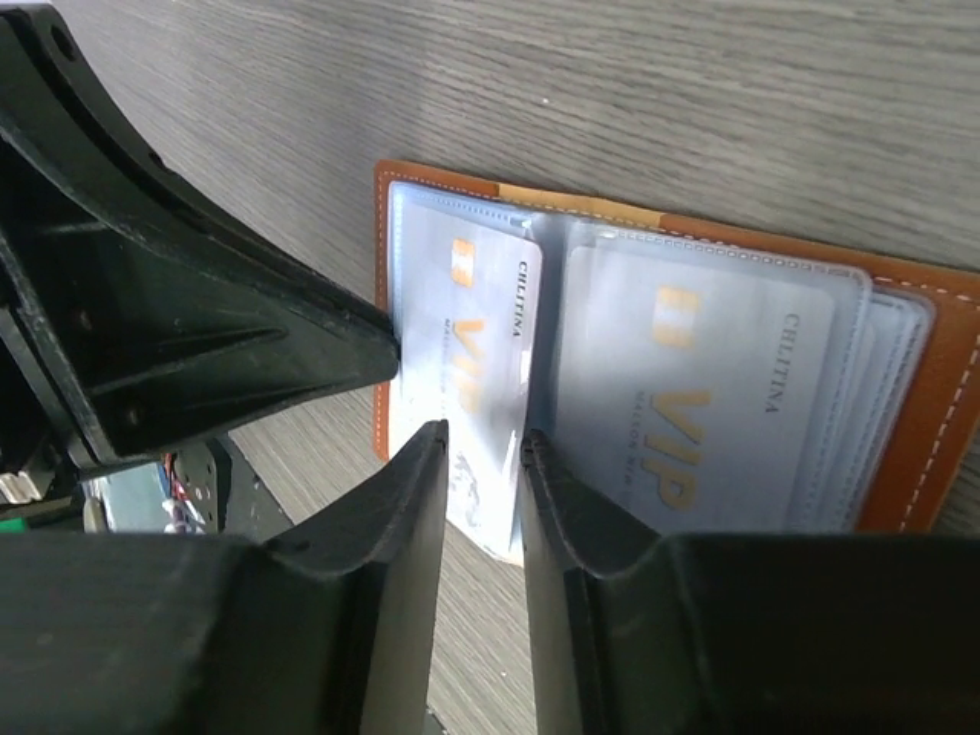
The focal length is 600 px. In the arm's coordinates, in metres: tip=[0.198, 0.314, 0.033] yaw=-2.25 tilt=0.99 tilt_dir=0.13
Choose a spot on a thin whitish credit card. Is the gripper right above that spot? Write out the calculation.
Thin whitish credit card: at (467, 279)
Going straight down, the gripper lands at: (501, 432)
Offset right in the image: about -0.009 m
Offset up in the image: about 0.039 m
Image right, in the arm's axes = (cos(yaw), sin(yaw)) = (cos(-2.25), sin(-2.25)) = (-0.628, -0.778)
Image up, in the arm's axes = (-sin(yaw), cos(yaw)) = (0.778, -0.628)
Move = offset right * image right + offset up * image up = -0.009 * (-0.628, -0.778) + 0.039 * (0.778, -0.628) = (0.036, -0.017) m
New position = tip + move = (0.198, 0.314) + (0.036, -0.017) = (0.234, 0.297) m
Length of the move = sqrt(0.036^2 + (-0.017)^2) = 0.040 m
Lined up (within 0.02 m)? 0.040 >= 0.02, so no
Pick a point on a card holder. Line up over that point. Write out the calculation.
Card holder: at (934, 424)
Going straight down, the gripper lands at: (501, 432)
Offset right in the image: about 0.087 m
Offset up in the image: about 0.024 m
Image right, in the arm's axes = (cos(yaw), sin(yaw)) = (cos(-2.25), sin(-2.25)) = (-0.628, -0.778)
Image up, in the arm's axes = (-sin(yaw), cos(yaw)) = (0.778, -0.628)
Move = offset right * image right + offset up * image up = 0.087 * (-0.628, -0.778) + 0.024 * (0.778, -0.628) = (-0.036, -0.083) m
New position = tip + move = (0.198, 0.314) + (-0.036, -0.083) = (0.162, 0.231) m
Length of the move = sqrt((-0.036)^2 + (-0.083)^2) = 0.090 m
Lined up already (within 0.02 m)? 0.090 >= 0.02, so no
